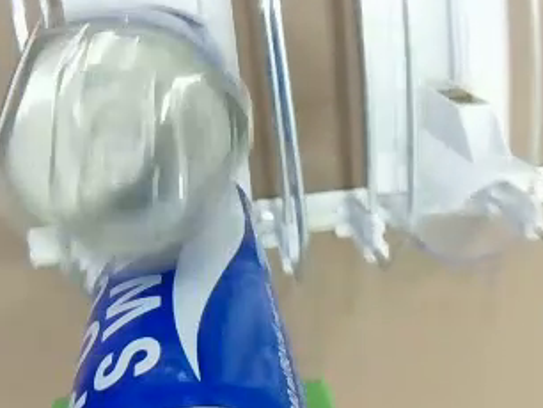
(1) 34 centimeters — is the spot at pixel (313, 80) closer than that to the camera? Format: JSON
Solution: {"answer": true}
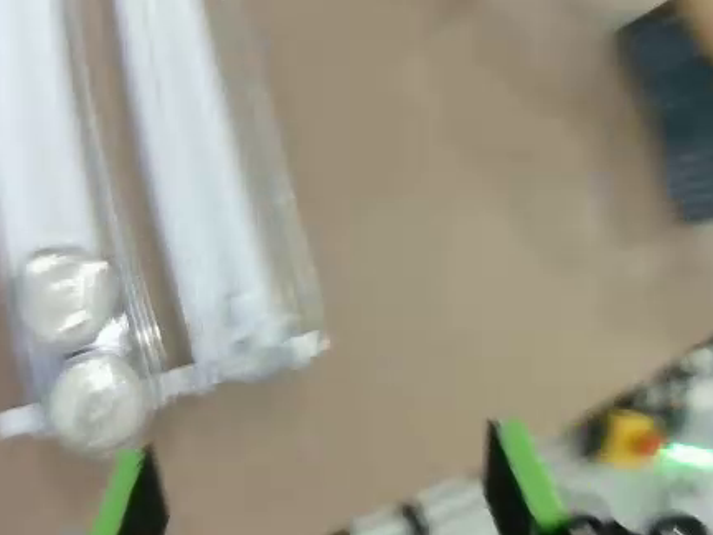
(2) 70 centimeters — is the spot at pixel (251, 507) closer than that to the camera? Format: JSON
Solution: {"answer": true}
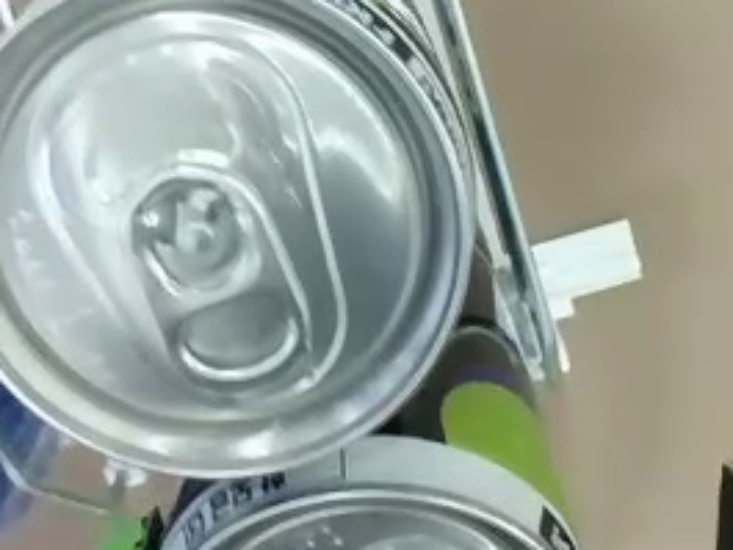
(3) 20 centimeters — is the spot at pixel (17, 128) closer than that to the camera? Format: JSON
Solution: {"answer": true}
